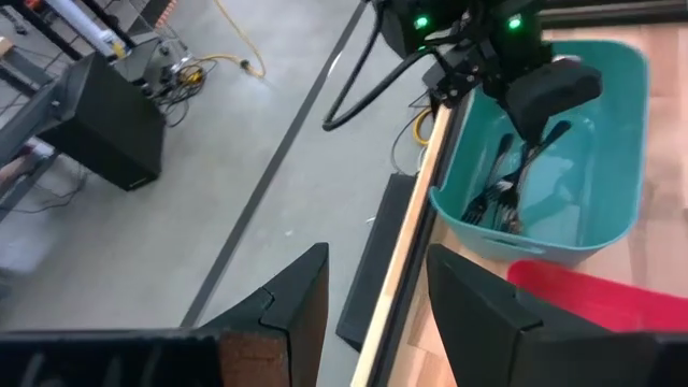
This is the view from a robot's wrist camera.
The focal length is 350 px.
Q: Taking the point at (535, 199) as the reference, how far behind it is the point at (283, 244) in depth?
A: approximately 1.13m
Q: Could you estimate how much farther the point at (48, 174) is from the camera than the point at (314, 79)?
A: approximately 0.43m
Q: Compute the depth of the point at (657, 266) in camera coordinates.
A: approximately 0.38m
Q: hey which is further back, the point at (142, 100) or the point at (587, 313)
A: the point at (142, 100)
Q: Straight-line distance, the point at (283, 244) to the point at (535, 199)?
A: approximately 1.27m
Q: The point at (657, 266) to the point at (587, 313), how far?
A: approximately 0.09m
